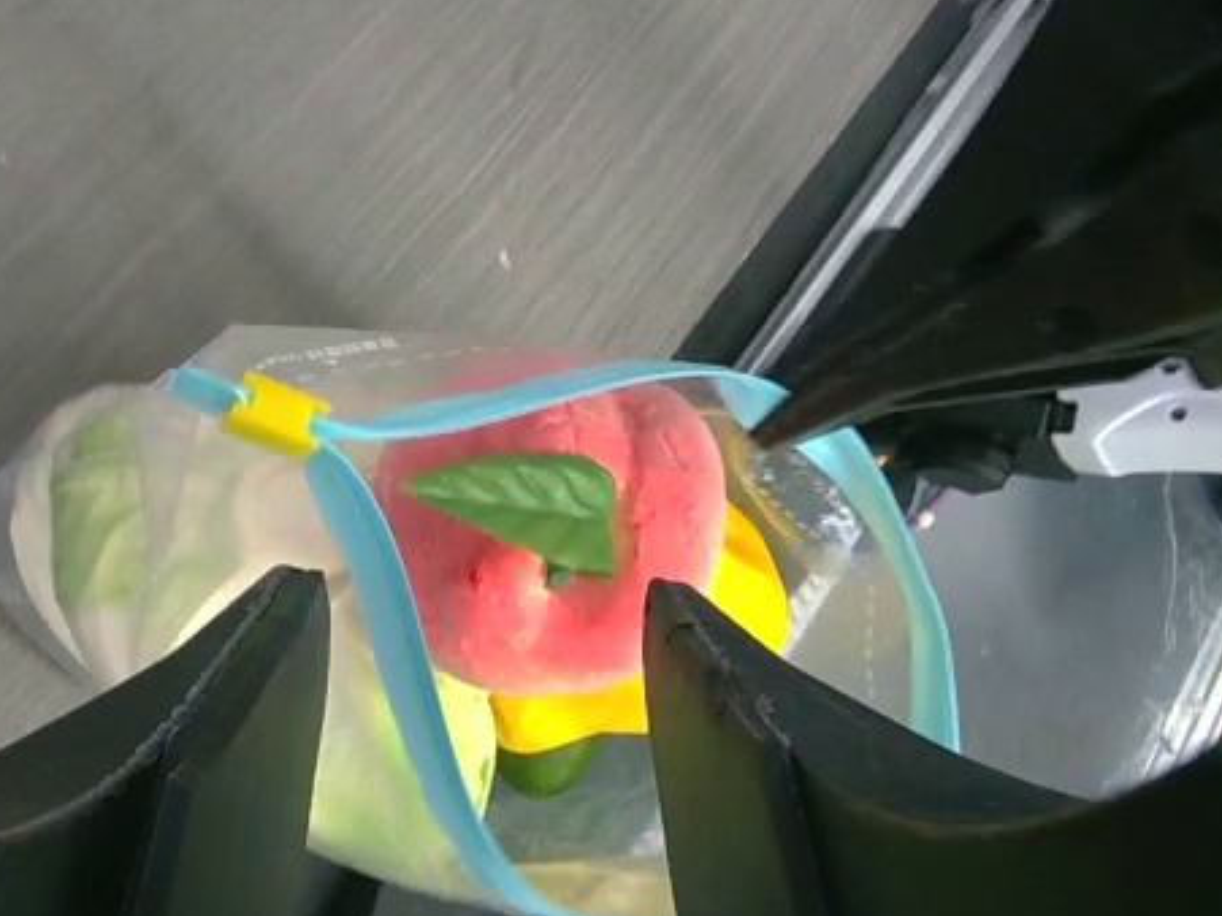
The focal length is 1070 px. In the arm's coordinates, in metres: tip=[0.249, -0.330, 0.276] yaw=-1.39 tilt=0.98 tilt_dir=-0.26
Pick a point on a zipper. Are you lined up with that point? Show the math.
Zipper: pixel (375, 586)
Going straight down, the gripper lands at: (400, 572)
Offset right in the picture ≈ -0.003 m
Offset up in the picture ≈ -0.002 m
Picture right, in the arm's axes = (cos(yaw), sin(yaw)) = (cos(-1.39), sin(-1.39)) = (0.180, -0.984)
Picture up, in the arm's axes = (-sin(yaw), cos(yaw)) = (0.984, 0.180)
Move = offset right × picture right + offset up × picture up = -0.003 × (0.180, -0.984) + (-0.002) × (0.984, 0.180) = (-0.003, 0.003) m
Goal = tip + move = (0.249, -0.330) + (-0.003, 0.003) = (0.246, -0.327) m
Length of the move = √((-0.003)² + 0.003²) = 0.004 m
Lined up (within 0.02 m)? 0.004 < 0.02, so yes
